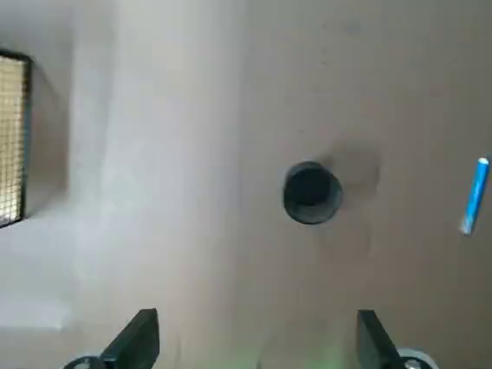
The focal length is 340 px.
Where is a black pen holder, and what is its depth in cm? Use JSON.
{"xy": [311, 191], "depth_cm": 59.0}
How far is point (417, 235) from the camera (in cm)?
61.1
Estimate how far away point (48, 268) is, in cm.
65.4
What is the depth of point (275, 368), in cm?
68.1
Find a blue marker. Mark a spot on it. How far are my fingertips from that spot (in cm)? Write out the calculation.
Where the fingertips would meet: pixel (259, 313), depth ≈ 15.6 cm
Blue marker: pixel (473, 196), depth ≈ 59.2 cm
Ahead = object depth - fingertip depth = 59.2 - 15.6 = 43.6 cm
Right of the fingertips ≈ 35.5 cm
Down from the fingertips ≈ -5.3 cm
Straight-line distance = sqrt(ahead^2 + right^2 + down^2) = sqrt(43.6^2 + 35.5^2 + (-5.3)^2) = 56.5 cm
